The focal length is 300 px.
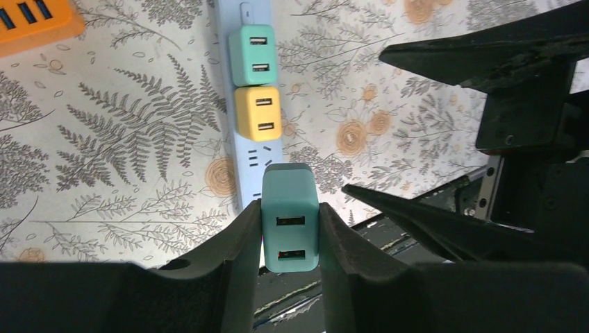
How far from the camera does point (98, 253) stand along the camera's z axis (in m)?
0.27

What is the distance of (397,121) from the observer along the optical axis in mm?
362

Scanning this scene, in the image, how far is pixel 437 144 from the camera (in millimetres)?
396

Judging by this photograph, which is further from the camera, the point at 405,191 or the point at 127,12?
the point at 405,191

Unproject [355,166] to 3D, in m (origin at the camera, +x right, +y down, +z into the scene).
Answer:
(0.071, -0.003, 0.354)

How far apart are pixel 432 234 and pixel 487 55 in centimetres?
9.5

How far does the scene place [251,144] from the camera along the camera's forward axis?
0.27 meters

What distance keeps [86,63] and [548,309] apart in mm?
294

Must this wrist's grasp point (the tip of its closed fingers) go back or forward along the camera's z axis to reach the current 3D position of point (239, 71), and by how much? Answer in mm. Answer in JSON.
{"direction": "forward", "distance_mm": 69}

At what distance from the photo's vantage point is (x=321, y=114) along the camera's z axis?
1.052 feet

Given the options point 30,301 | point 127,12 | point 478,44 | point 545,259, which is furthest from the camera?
point 127,12

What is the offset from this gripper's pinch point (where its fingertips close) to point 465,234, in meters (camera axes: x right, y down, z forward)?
(0.079, 0.011, -0.015)

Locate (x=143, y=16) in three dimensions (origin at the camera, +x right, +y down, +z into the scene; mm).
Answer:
(-123, -124, 239)

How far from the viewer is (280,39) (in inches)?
11.25

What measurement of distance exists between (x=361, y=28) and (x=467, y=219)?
0.25m

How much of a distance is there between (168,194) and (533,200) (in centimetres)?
27.6

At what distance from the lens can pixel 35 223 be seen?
242 millimetres

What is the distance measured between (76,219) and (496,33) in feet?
1.07

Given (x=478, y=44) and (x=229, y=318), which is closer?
(x=229, y=318)

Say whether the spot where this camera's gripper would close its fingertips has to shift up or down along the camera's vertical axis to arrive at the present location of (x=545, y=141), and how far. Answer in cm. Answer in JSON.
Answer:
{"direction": "up", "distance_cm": 3.3}

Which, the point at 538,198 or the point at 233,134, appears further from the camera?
the point at 233,134

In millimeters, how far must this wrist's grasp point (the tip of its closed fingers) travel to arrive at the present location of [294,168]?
20

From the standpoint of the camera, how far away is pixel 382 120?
35.3 cm

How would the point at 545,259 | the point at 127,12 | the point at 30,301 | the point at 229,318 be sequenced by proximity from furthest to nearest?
the point at 127,12
the point at 545,259
the point at 229,318
the point at 30,301

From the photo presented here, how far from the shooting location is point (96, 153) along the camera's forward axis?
0.25 meters

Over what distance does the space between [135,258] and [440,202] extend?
1.262 feet

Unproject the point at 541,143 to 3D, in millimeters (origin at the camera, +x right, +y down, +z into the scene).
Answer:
(125, -14, 150)
